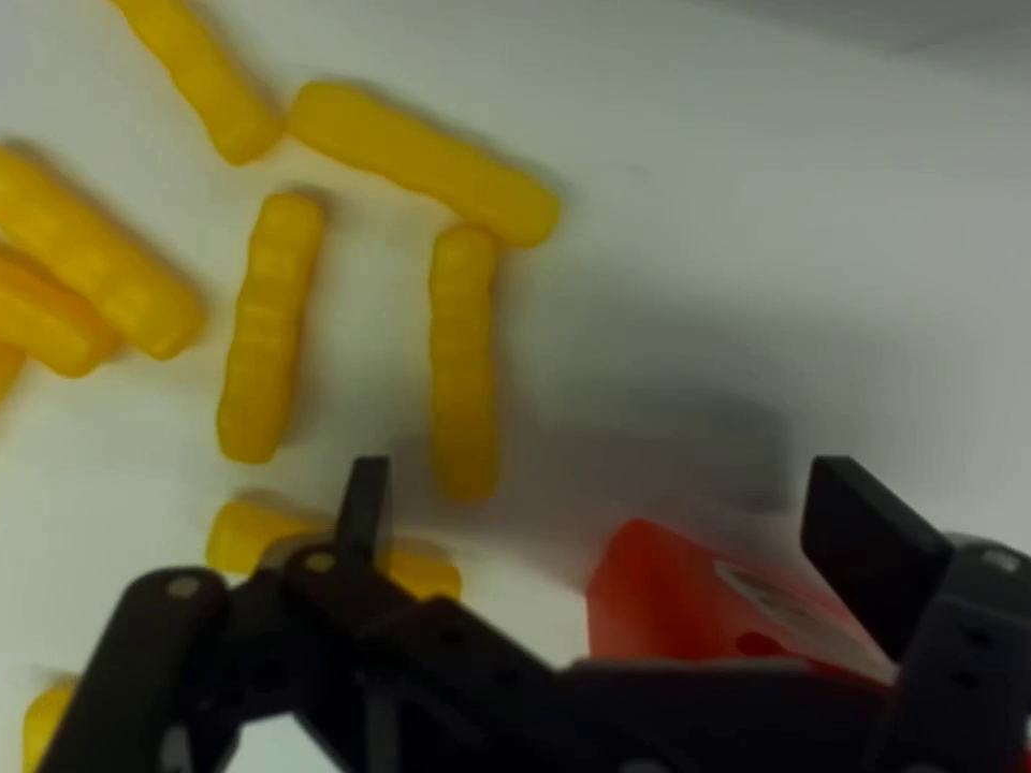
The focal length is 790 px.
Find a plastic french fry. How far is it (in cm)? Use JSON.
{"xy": [57, 229], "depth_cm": 14.9}
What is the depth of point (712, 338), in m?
0.163
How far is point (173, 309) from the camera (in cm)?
15.2
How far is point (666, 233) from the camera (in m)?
0.158
